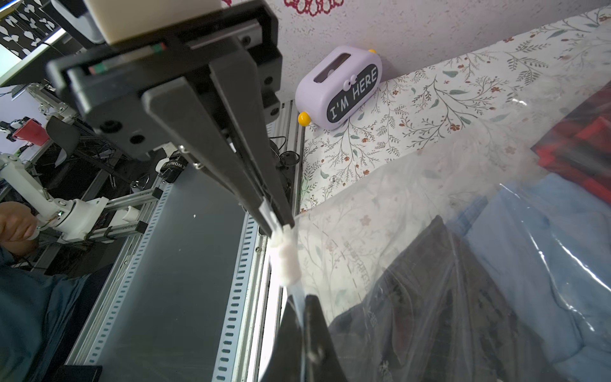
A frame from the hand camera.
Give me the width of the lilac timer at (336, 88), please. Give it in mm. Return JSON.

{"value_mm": 135}

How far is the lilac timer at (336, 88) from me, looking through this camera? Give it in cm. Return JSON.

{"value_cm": 45.9}

